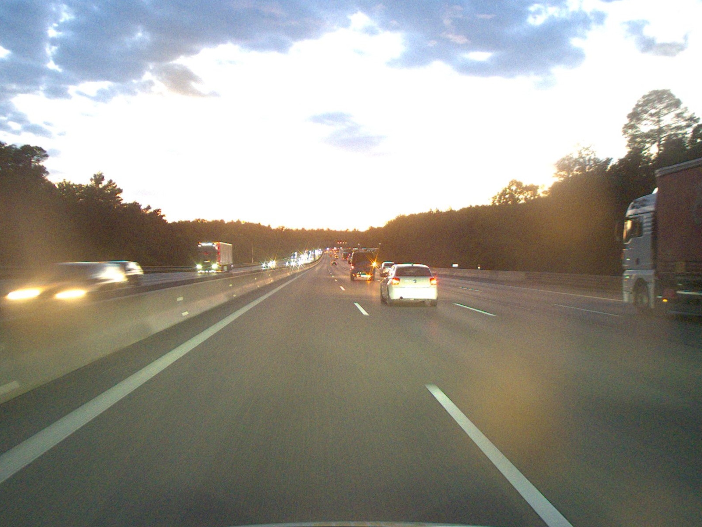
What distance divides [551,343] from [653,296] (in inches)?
352

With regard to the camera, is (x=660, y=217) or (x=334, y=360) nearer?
(x=334, y=360)

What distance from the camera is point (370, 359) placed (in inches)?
439

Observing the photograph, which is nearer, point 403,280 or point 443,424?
point 443,424

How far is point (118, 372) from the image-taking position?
31.1 ft

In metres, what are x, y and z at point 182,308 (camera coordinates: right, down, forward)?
(-4.29, 1.10, 17.93)

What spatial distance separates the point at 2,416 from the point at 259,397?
2628 millimetres

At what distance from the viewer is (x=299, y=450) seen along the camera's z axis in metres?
5.80

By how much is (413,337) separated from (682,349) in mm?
4927

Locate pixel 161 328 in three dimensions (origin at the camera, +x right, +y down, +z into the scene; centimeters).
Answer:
(-398, 130, 1476)

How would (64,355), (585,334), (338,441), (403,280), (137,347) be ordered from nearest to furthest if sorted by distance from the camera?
(338,441)
(64,355)
(137,347)
(585,334)
(403,280)

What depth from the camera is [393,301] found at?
2390 cm

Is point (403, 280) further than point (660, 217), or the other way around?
point (403, 280)

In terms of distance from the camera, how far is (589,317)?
65.6 ft

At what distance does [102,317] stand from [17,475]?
6593 mm

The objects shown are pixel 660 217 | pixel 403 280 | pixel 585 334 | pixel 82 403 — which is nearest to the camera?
pixel 82 403

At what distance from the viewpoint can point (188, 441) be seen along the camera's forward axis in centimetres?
590

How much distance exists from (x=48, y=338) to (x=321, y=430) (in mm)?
4519

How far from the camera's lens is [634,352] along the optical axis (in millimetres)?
12187

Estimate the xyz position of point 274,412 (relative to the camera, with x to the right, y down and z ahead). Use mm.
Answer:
(-766, 1430, 7120)

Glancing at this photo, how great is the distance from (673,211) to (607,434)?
15017mm

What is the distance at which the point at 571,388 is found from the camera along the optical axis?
885 centimetres

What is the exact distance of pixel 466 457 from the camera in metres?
5.64
